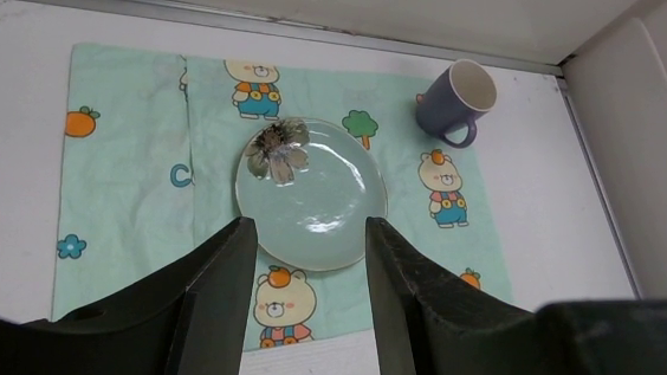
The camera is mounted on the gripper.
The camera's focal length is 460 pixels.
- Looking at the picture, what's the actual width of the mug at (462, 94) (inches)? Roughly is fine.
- My estimate is 3 in.
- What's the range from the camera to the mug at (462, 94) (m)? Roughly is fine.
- Looks like 0.66 m.
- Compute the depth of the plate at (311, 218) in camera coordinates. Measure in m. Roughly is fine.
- The camera is 0.57 m from the plate at (311, 218).
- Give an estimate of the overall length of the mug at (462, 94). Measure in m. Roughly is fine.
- I'd guess 0.12 m.
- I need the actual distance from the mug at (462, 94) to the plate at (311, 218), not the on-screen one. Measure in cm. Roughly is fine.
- I'd say 29 cm.
